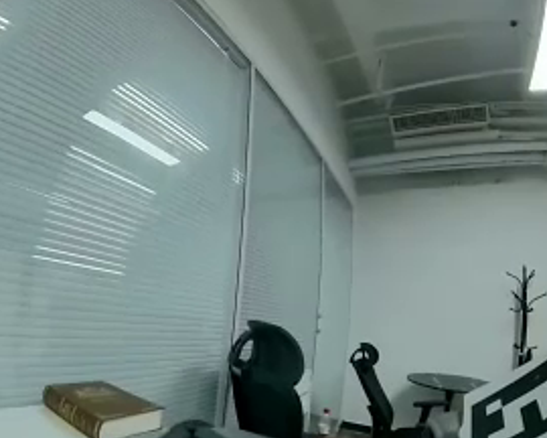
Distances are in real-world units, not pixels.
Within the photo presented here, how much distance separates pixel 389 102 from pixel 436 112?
0.55 metres

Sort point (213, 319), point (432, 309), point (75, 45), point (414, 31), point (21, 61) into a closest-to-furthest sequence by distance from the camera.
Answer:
point (21, 61) < point (75, 45) < point (213, 319) < point (414, 31) < point (432, 309)

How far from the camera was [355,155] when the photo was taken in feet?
12.80

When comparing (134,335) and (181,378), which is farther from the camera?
(181,378)

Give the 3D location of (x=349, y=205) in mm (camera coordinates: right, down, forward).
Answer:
(847, -155, 3539)

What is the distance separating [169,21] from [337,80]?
2661mm

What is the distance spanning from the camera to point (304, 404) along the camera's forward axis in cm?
165.1

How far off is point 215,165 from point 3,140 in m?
0.80

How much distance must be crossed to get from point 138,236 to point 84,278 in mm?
220

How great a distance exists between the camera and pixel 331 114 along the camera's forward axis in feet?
10.22

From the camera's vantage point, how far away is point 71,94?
0.67 meters

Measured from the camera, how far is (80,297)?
2.021ft

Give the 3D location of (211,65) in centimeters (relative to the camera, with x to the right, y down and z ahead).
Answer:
(-23.9, -67.1, 128.7)

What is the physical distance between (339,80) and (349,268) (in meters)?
2.03

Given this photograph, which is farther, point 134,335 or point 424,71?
point 424,71

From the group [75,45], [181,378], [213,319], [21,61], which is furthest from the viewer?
[213,319]

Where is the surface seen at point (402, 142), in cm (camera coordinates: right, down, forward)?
(139.4, -83.4, 339.3)

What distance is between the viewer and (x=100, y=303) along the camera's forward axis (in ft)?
2.19

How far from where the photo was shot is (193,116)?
44.16 inches

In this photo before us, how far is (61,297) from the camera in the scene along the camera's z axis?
1.873 feet

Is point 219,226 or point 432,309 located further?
point 432,309

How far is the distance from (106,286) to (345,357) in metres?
3.03

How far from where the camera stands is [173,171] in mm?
986
